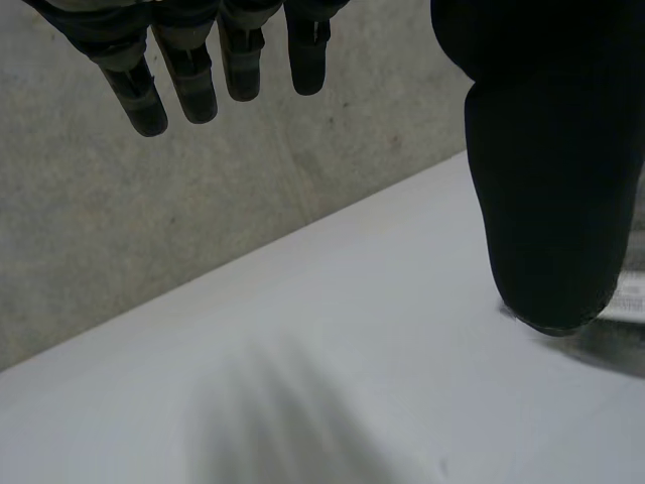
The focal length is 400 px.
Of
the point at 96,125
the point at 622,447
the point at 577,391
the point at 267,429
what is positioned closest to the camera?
the point at 622,447

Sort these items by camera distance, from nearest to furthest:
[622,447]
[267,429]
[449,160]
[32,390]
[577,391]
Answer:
1. [622,447]
2. [577,391]
3. [267,429]
4. [32,390]
5. [449,160]

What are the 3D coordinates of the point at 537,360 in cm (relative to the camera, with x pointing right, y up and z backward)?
(12.4, -6.7, -22.8)

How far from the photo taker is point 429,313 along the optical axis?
0.311 metres

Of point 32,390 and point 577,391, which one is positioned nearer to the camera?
point 577,391

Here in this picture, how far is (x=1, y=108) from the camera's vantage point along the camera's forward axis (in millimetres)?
506

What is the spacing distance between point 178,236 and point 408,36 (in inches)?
21.24

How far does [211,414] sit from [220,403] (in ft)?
0.037

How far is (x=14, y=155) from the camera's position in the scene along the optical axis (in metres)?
0.520

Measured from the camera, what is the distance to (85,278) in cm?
57.7

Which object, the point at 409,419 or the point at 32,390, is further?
the point at 32,390

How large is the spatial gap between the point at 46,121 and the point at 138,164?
123 mm

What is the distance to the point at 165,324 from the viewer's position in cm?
49.5

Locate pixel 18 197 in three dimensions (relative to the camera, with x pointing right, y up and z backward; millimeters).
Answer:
(-412, 65, -529)

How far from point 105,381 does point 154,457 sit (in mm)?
170

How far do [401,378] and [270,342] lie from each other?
0.142 m

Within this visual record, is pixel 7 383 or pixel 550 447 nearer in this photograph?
pixel 550 447

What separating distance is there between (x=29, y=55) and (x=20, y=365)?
417mm

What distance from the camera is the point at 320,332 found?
34.3cm

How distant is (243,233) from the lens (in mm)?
660

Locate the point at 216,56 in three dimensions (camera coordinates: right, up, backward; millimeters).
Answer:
(-162, 285, -594)

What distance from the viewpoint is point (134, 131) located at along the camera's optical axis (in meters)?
0.571

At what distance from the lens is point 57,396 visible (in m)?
0.408
